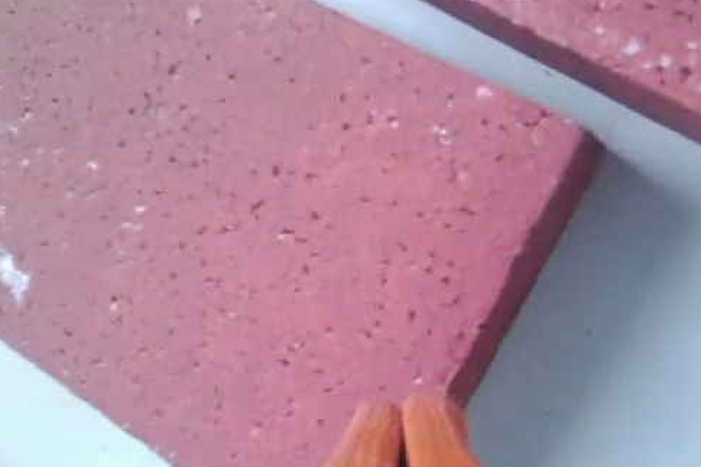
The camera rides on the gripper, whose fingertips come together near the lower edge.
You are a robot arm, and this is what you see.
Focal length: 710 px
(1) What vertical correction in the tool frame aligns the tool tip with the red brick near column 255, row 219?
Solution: Should be 0.024 meters up.
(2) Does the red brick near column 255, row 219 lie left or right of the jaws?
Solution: Going by the photo, left.
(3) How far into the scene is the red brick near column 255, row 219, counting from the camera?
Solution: 0.164 meters, roughly.
